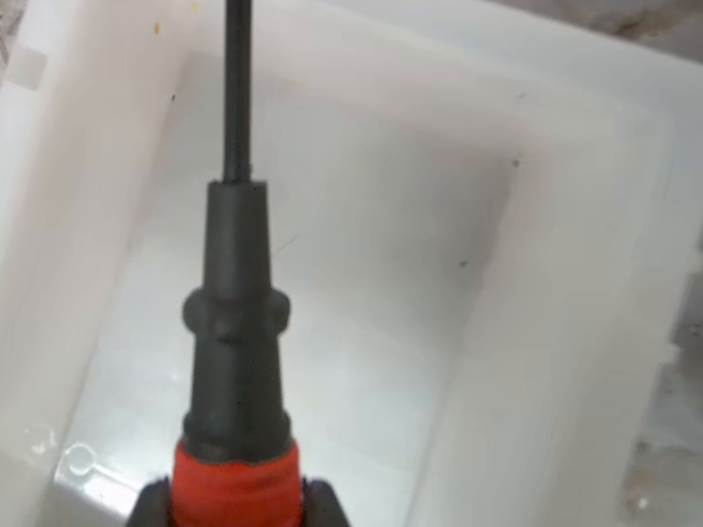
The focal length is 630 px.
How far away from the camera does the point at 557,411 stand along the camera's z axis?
0.12 meters

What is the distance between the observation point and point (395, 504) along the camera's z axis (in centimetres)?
19.1

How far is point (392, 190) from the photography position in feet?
0.60

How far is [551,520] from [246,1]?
8.9 cm

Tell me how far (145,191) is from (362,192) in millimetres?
63

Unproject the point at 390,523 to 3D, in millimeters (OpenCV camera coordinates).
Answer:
(8, 65, 191)

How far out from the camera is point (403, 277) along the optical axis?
0.609 ft

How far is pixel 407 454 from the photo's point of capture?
0.622 feet

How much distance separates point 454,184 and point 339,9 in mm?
86

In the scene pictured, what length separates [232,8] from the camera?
8.4cm

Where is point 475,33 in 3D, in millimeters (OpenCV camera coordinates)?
(20, -36, 107)

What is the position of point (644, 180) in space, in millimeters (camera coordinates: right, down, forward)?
(45, -13, 110)

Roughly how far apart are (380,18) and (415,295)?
93 millimetres

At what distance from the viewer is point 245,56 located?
86 millimetres

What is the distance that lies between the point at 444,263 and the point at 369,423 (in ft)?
0.15

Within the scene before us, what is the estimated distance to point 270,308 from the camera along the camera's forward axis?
0.09 meters

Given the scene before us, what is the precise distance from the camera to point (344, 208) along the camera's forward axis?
183 millimetres

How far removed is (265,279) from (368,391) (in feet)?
0.35
